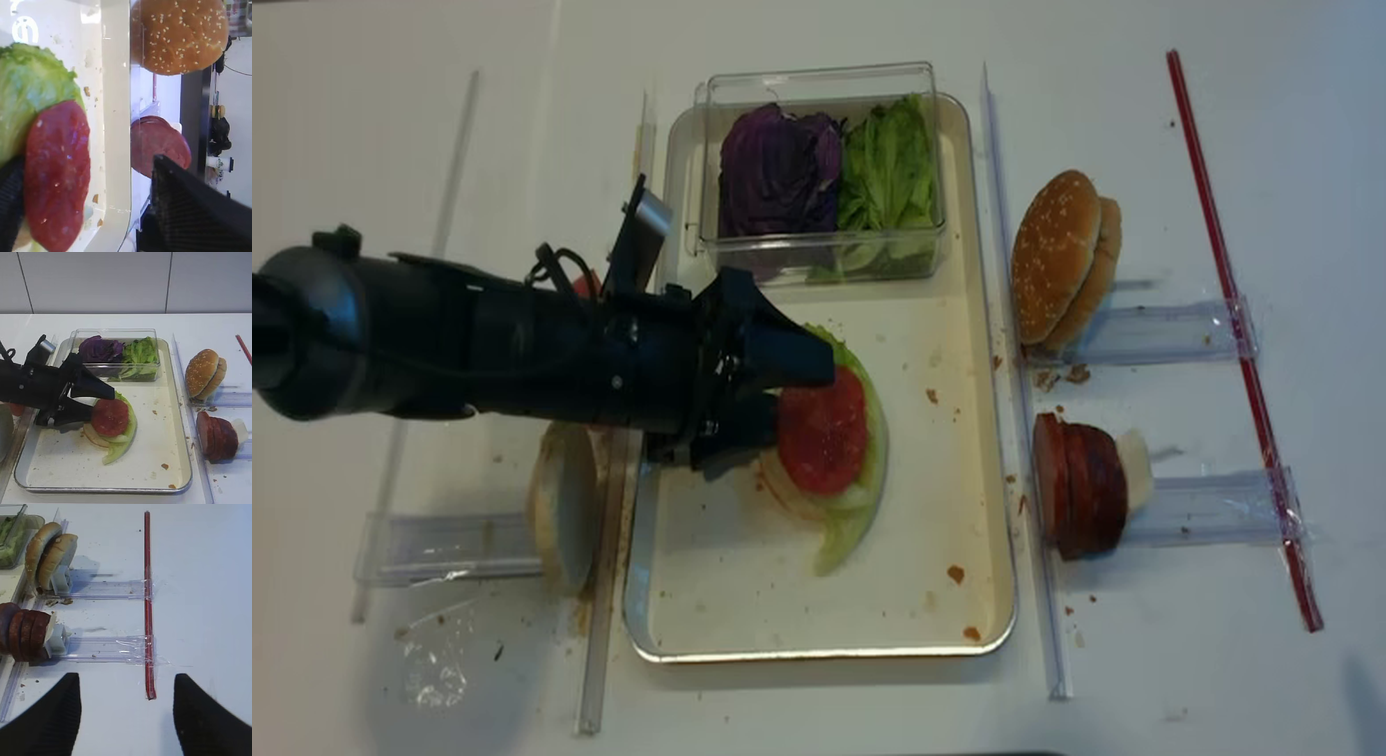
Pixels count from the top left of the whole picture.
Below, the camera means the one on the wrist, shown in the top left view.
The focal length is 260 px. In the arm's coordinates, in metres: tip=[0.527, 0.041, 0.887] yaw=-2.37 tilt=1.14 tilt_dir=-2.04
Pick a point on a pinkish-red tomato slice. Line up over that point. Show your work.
Pinkish-red tomato slice: at (58, 173)
Spot straight below the gripper: (67, 169)
Error right in the picture ≈ -0.006 m
Error up in the picture ≈ -0.001 m
Picture right, in the arm's axes = (cos(yaw), sin(yaw)) = (cos(-2.37), sin(-2.37)) = (-0.717, -0.697)
Picture up, in the arm's axes = (-sin(yaw), cos(yaw)) = (0.697, -0.717)
Move = error right * picture right + error up * picture up = -0.006 * (-0.717, -0.697) + (-0.001) * (0.697, -0.717) = (0.004, 0.005) m
Target = tip + move = (0.527, 0.041) + (0.004, 0.005) = (0.531, 0.046) m
Distance to move = sqrt(0.004^2 + 0.005^2) = 0.006 m
Lined up to begin with (within 0.02 m)? 0.006 < 0.02, so yes
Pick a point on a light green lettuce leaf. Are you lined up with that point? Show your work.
Light green lettuce leaf: at (25, 100)
Spot straight below the gripper: (67, 169)
Error right in the picture ≈ -0.018 m
Error up in the picture ≈ 0.034 m
Picture right, in the arm's axes = (cos(yaw), sin(yaw)) = (cos(-2.37), sin(-2.37)) = (-0.717, -0.697)
Picture up, in the arm's axes = (-sin(yaw), cos(yaw)) = (0.697, -0.717)
Move = error right * picture right + error up * picture up = -0.018 * (-0.717, -0.697) + 0.034 * (0.697, -0.717) = (0.037, -0.012) m
Target = tip + move = (0.527, 0.041) + (0.037, -0.012) = (0.564, 0.029) m
Distance to move = sqrt(0.037^2 + (-0.012)^2) = 0.039 m
Lined up (within 0.02 m)? 0.039 >= 0.02, so no
